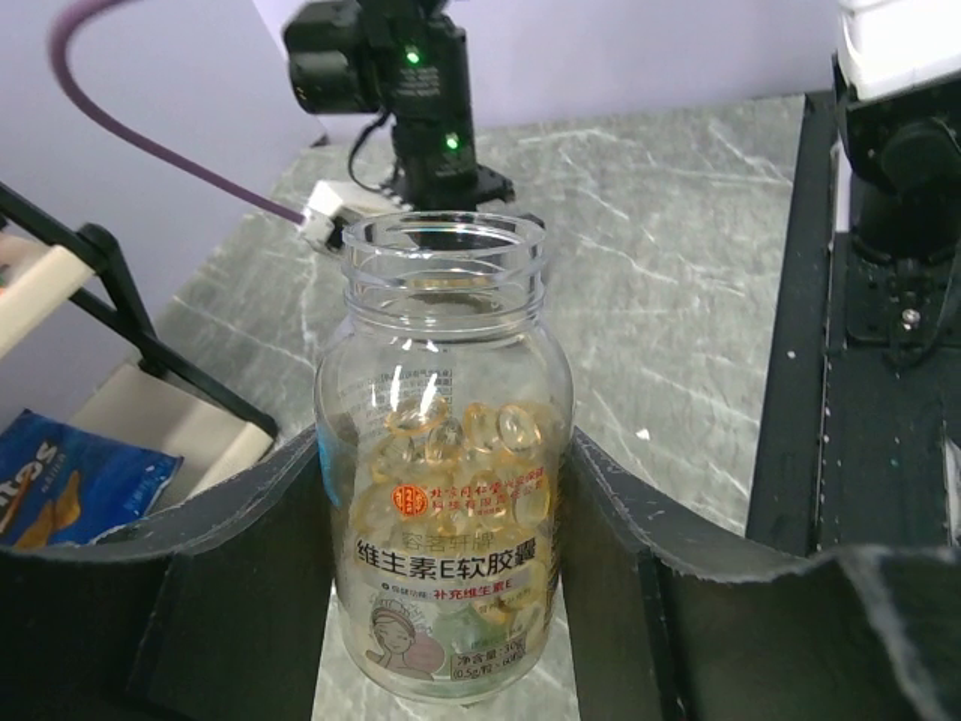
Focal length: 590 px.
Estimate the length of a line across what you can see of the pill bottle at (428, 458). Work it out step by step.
Real span ~ 4.7 cm
Opposite edges: (320, 458), (563, 458)
Apparent span = 563 - 320 = 243 px
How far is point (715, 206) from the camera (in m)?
0.532
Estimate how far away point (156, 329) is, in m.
0.721
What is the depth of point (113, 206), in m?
0.693
